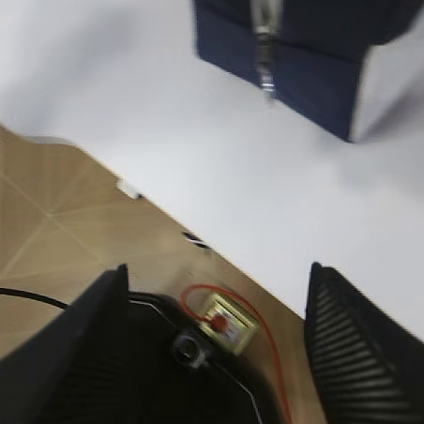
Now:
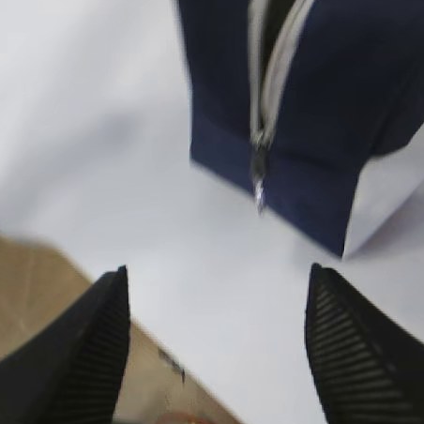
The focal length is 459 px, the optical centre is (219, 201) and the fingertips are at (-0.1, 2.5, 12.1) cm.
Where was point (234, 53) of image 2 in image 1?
out of view
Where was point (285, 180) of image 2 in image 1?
[293, 70]
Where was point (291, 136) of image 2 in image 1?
[297, 27]
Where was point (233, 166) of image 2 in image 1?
[237, 58]
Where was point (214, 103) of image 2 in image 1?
out of view
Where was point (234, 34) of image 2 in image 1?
out of view
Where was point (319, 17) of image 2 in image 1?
out of view
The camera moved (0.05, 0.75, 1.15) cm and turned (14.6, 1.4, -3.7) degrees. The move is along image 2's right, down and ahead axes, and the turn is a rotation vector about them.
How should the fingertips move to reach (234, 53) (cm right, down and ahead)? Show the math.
Same point in image 1: out of view, so can't triangulate
Depth ≈ 22.6 cm
Right of the camera = (x - centre x) × depth / focal length = (234 - 219) × 22.6 / 459 = 0.7 cm
Down from the camera = (y - centre y) × depth / focal length = (53 - 201) × 22.6 / 459 = -7.3 cm
From the fingertips = (right, down, depth) - fingertips = (0.7, -7.3, 22.6) - (-0.1, 2.5, 12.1) = (0.8, -9.8, 10.5) cm
Between the fingers? no
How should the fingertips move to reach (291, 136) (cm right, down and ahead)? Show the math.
Same point in image 1: (297, 27)
Lens distortion: small, but there's too little parallax to triangulate reliably
Depth ≈ 23.9 cm
Right of the camera = (x - centre x) × depth / focal length = (291 - 219) × 23.9 / 459 = 3.7 cm
Down from the camera = (y - centre y) × depth / focal length = (136 - 201) × 23.9 / 459 = -3.4 cm
From the fingertips = (right, down, depth) - fingertips = (3.7, -3.4, 23.9) - (-0.1, 2.5, 12.1) = (3.8, -5.9, 11.8) cm
Between the fingers? no
